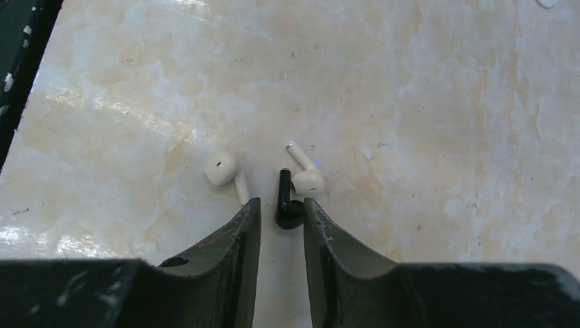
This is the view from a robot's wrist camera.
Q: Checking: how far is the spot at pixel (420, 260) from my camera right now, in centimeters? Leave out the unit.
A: 19.3
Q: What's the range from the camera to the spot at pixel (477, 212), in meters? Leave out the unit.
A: 0.209
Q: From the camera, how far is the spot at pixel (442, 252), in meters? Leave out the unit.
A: 0.200
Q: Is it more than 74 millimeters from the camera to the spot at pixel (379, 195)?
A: yes
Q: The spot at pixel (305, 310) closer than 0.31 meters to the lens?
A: yes
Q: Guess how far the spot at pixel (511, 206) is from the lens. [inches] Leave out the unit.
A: 8.7
